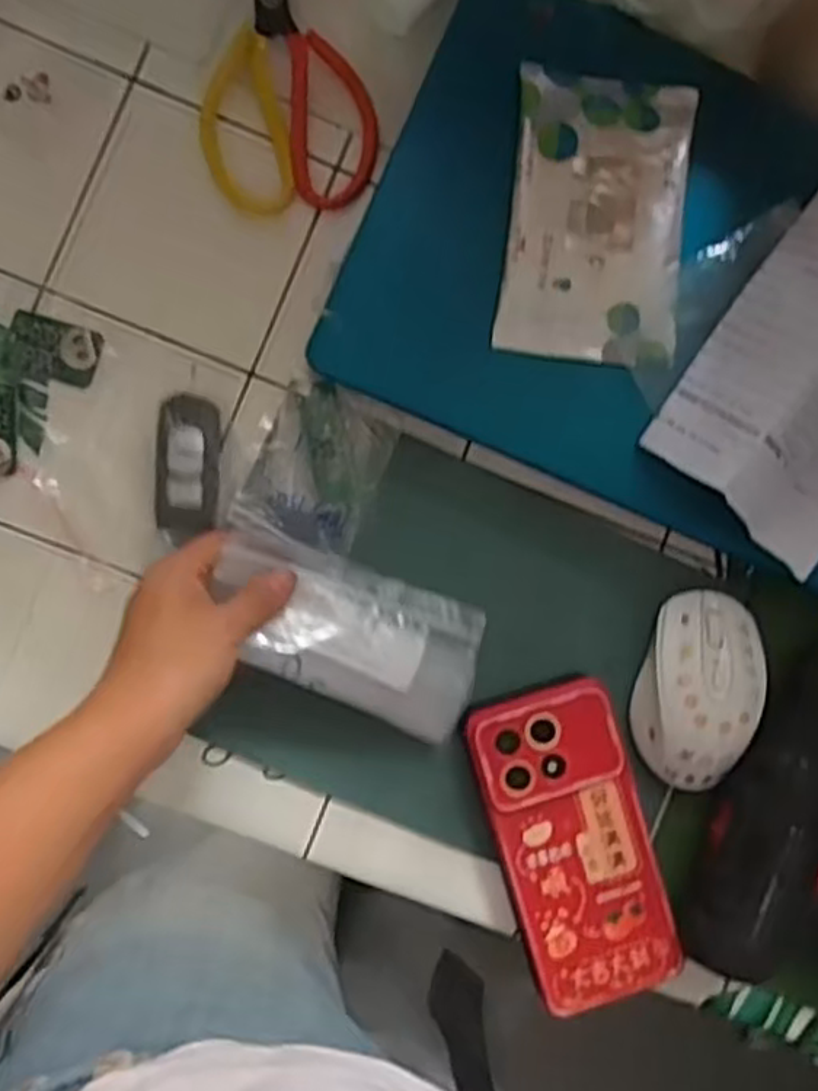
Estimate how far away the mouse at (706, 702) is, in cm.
48.6
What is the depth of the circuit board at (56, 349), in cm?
47.3
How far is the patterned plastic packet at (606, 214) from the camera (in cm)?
47.3
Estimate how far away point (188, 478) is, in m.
0.46
